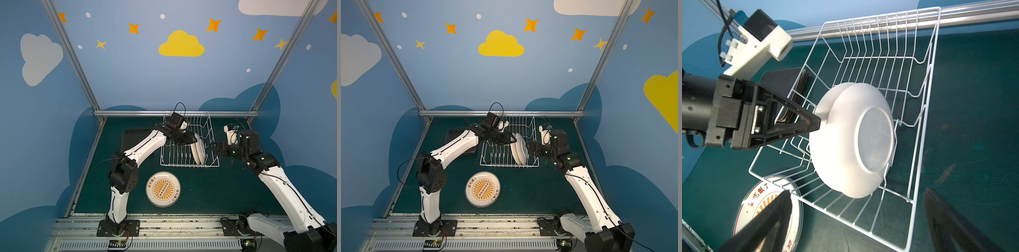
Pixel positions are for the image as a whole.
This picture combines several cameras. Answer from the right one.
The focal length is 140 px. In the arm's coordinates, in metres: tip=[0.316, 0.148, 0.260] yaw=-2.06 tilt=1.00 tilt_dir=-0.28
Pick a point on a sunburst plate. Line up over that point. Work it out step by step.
Sunburst plate: pixel (754, 206)
Where the gripper would land: (889, 196)
Offset right in the picture ≈ -0.357 m
Offset up in the picture ≈ -0.020 m
Picture right, in the arm's axes = (cos(yaw), sin(yaw)) = (cos(-2.06), sin(-2.06)) = (-0.470, -0.883)
Picture up, in the arm's axes = (-sin(yaw), cos(yaw)) = (0.883, -0.470)
Move = offset right × picture right + offset up × picture up = -0.357 × (-0.470, -0.883) + (-0.020) × (0.883, -0.470) = (0.150, 0.325) m
Goal = tip + move = (0.316, 0.148) + (0.150, 0.325) = (0.466, 0.473) m
Length of the move = √(0.150² + 0.325²) = 0.358 m
Lined up already (within 0.02 m)? 0.358 ≥ 0.02, so no
